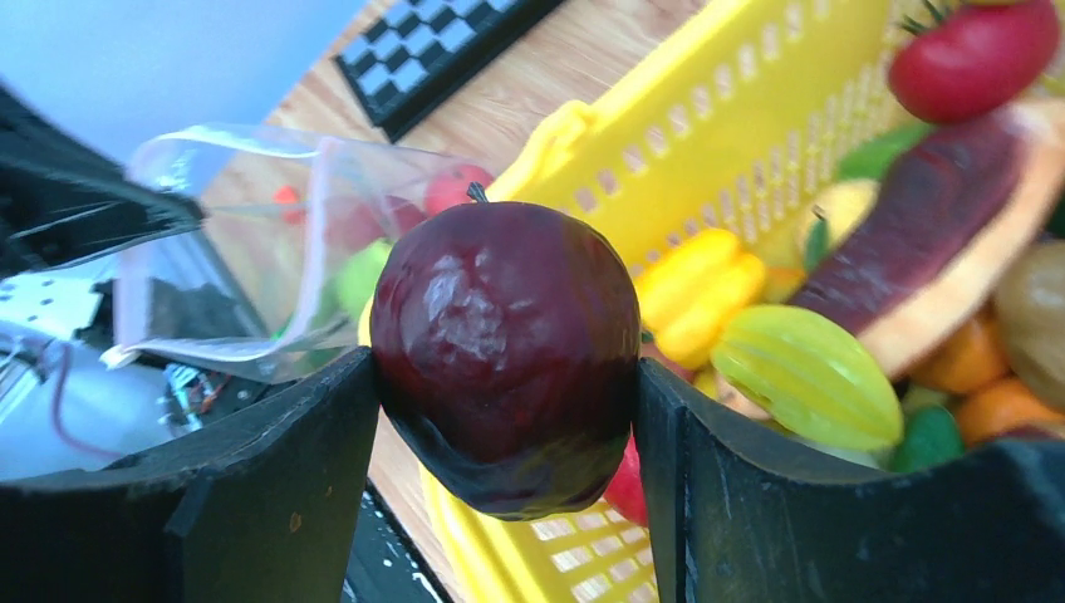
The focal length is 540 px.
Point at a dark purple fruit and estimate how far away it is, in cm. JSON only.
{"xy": [504, 317], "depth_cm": 11.6}
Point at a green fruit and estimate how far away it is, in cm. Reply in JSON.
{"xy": [929, 446], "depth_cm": 25.9}
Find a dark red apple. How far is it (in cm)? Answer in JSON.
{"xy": [623, 495], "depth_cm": 30.5}
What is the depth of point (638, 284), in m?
0.34
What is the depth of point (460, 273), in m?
0.12
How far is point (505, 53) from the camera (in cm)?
63.4
